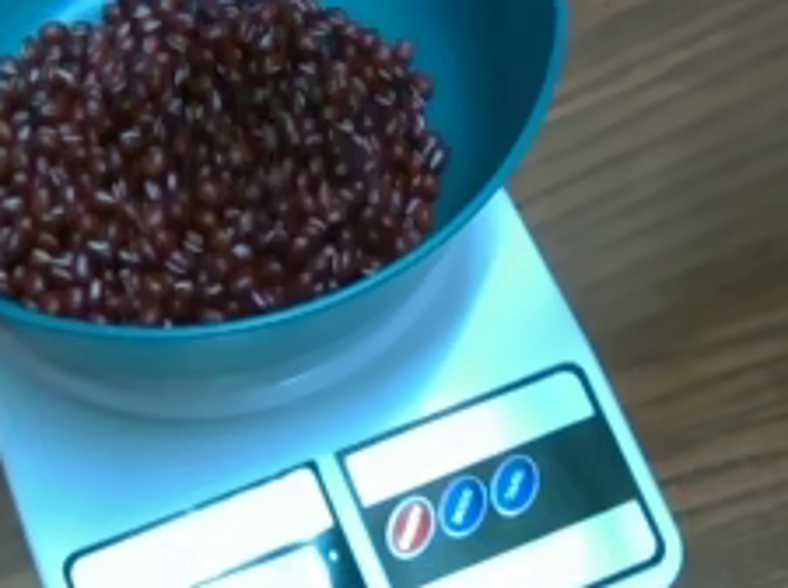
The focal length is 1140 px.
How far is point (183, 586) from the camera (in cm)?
27.9
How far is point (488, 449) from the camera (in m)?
0.289
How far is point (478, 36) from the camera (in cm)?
27.9
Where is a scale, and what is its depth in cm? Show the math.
Pixel: (323, 533)
Edges: (37, 563), (596, 367)
Apparent size = √((596 − 37)² + (563 − 367)²) = 592 px
Real size ≈ 15.0 cm
Depth = focal length × real size / apparent size = 1140 × 15.0 / 592 = 28.9 cm
